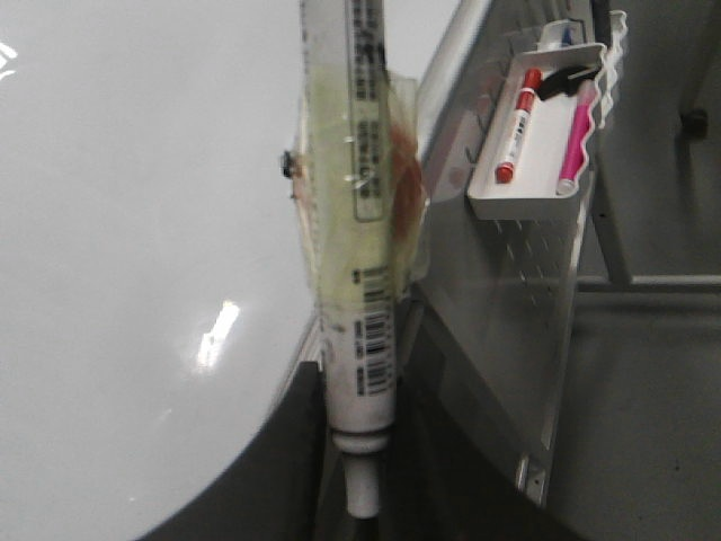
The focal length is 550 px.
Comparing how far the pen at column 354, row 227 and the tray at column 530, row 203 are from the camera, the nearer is the pen.
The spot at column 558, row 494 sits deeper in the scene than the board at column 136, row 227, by sixty-six centimetres.
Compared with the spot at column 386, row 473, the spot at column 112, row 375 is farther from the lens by nine centimetres.
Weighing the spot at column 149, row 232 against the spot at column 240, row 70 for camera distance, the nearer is the spot at column 149, row 232.
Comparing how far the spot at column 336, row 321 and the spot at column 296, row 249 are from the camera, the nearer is the spot at column 336, row 321.
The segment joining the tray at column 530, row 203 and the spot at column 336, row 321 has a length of thirty-six centimetres.
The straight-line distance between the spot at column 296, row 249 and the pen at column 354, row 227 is fifteen centimetres.
